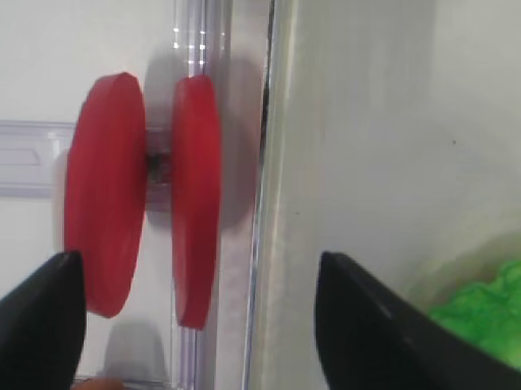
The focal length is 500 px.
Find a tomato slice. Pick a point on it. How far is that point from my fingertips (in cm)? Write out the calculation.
Where the fingertips would meet: pixel (200, 271), depth ≈ 12.1 cm
Tomato slice: pixel (107, 169), depth ≈ 14.1 cm
Forward = object depth - fingertip depth = 14.1 - 12.1 = 2.0 cm
Right of the fingertips ≈ -2.6 cm
Down from the fingertips ≈ -2.4 cm
Distance = √(forward² + right² + down²) = √(2.0² + (-2.6)² + (-2.4)²) = 4.1 cm
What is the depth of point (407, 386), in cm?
7.3
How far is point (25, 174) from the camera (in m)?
0.221
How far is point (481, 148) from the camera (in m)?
0.200
